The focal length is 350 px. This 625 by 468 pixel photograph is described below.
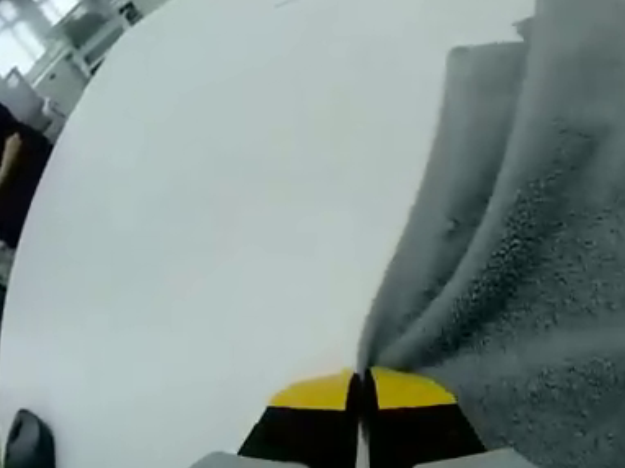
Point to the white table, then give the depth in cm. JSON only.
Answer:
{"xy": [226, 171], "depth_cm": 22.1}

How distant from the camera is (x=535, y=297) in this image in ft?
0.345

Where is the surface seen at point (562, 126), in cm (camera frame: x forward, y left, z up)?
(12.0, -11.0, 4.8)

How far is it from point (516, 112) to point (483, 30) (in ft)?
0.358

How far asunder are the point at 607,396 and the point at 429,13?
286 mm

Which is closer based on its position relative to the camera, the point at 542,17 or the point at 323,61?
the point at 542,17

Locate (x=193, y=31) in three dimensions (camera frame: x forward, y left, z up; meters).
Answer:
(0.446, 0.191, 0.304)

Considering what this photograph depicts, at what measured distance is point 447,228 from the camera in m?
0.135

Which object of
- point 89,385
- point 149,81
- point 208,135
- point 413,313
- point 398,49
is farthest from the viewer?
point 149,81

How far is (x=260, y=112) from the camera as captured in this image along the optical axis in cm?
24.0

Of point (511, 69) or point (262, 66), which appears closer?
point (511, 69)

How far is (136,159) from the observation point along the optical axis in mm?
291

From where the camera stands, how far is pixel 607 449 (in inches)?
2.63

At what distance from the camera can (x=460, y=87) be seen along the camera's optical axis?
172 mm

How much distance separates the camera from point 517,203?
117mm

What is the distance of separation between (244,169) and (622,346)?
0.215 meters

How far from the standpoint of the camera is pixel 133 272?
21.3 cm

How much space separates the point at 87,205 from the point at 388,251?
305mm
